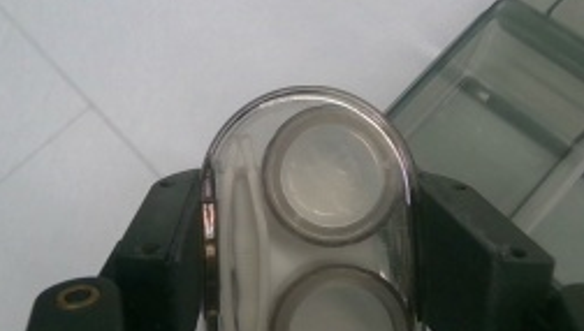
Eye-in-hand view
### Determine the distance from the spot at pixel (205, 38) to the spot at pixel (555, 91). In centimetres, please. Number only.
13.6

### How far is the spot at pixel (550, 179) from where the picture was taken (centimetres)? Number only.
18.2

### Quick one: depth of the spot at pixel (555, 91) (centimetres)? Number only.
19.3

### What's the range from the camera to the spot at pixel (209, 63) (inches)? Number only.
8.0

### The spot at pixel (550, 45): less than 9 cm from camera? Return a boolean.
false

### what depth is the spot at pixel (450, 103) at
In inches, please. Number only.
7.6

